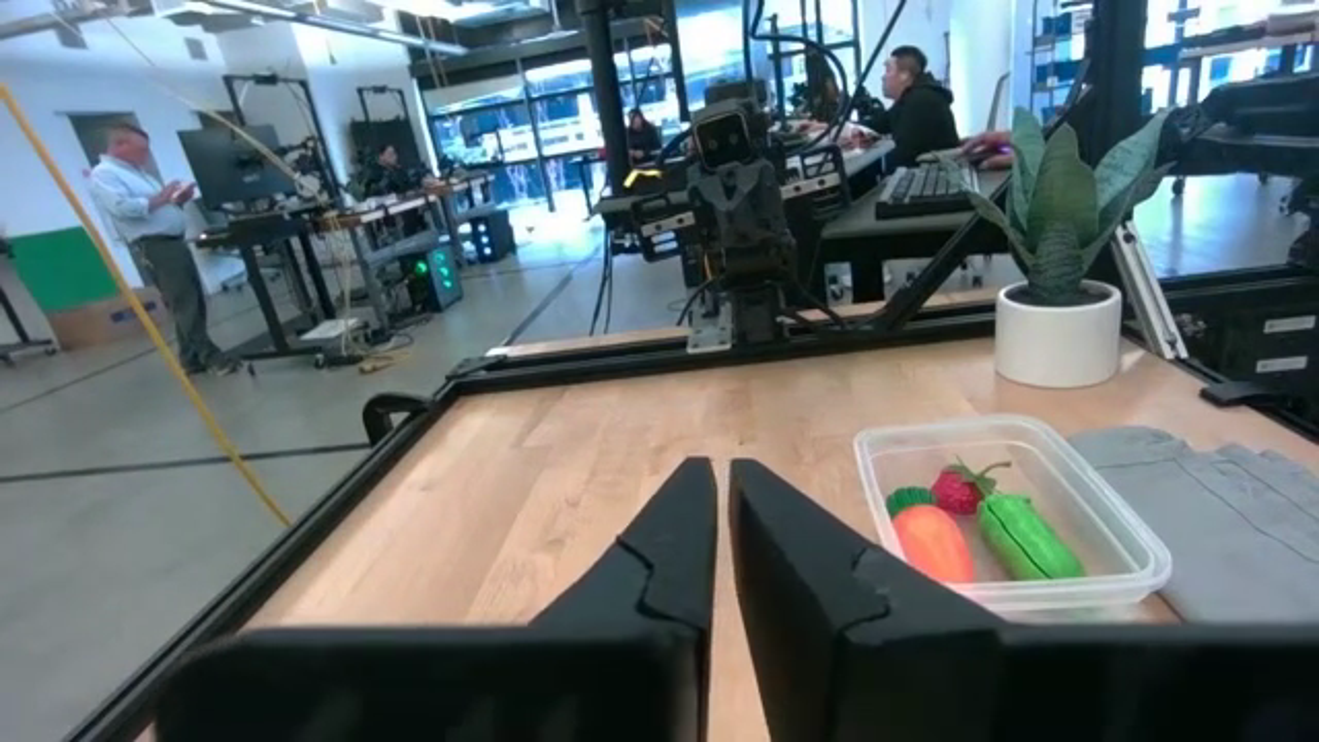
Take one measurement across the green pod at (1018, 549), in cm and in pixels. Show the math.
Physical size ≈ 3.2 cm
Endpoints: (1002, 564), (1048, 525)
Size in the image = sqrt((1048 - 1002)^2 + (564 - 525)^2) = 60 px
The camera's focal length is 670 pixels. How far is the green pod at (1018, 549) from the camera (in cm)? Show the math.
Depth = focal length * physical size / size in the image = 670 * 3.2 / 60 = 35.7 cm
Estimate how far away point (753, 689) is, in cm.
32.8
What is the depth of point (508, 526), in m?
0.511
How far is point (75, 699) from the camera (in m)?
1.665
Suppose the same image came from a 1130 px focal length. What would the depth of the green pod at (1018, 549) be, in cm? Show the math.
Depth = focal length * physical size / size in the image = 1130 * 3.2 / 60 = 60.3 cm
